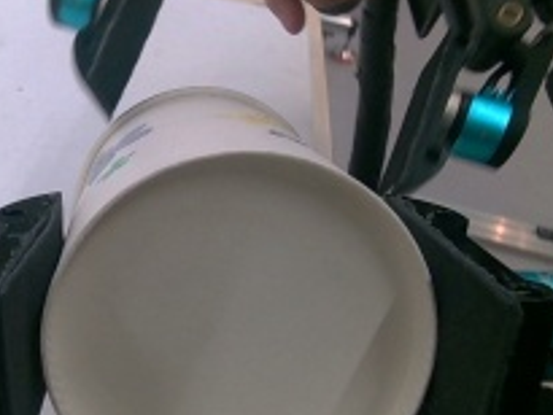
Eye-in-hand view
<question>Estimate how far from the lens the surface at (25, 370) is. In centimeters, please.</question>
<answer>Looks like 7.5 centimeters.</answer>
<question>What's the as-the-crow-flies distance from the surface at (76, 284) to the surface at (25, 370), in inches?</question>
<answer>Just about 0.6 inches.</answer>
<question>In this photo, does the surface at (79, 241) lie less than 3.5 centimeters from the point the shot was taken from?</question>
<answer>No</answer>
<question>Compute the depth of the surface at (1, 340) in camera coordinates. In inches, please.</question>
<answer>That's 2.7 inches.</answer>
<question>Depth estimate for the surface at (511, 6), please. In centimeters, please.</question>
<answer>Close to 14.1 centimeters.</answer>
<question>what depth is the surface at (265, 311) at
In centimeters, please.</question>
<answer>The camera is 8.0 centimeters from the surface at (265, 311).</answer>
